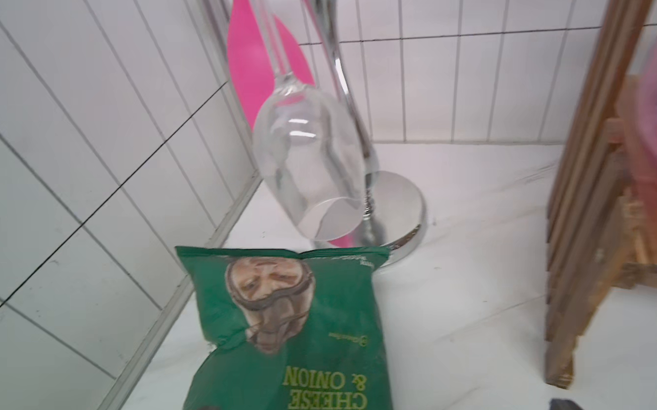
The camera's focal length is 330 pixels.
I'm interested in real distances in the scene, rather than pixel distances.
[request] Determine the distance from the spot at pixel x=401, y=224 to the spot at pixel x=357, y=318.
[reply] 5.3 in
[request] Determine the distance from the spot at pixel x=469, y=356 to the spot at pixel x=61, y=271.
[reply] 15.3 in
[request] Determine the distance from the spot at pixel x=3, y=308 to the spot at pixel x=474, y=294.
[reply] 16.4 in
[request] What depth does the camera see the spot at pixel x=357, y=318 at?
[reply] 10.4 in
